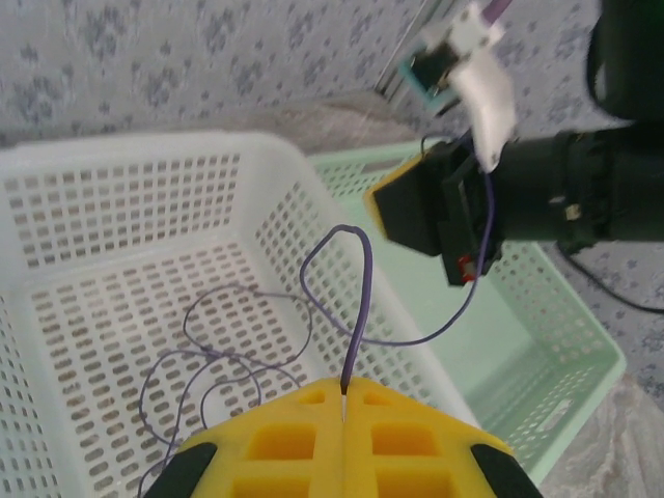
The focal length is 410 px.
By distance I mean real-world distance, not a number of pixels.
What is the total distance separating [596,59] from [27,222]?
0.341 m

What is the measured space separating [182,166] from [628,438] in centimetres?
59.6

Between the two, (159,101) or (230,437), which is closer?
(230,437)

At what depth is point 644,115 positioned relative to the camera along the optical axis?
16.1 cm

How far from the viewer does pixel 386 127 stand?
0.649 meters

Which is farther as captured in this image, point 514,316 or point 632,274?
point 632,274

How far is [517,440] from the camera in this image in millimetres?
375

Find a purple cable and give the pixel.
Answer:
(366, 272)

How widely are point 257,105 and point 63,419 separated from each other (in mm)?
433

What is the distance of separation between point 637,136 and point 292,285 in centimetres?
27.4

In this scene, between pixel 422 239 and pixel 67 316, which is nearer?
pixel 422 239

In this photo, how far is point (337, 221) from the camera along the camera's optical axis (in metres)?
0.334

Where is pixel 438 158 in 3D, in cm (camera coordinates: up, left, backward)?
(5.0, -5.6, -22.4)

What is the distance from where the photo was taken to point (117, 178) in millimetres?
292

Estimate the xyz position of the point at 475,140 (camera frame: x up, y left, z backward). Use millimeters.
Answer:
(55, -69, -203)

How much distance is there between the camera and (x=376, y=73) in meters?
0.698

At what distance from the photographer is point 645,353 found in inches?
24.20

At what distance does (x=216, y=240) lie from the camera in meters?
0.389
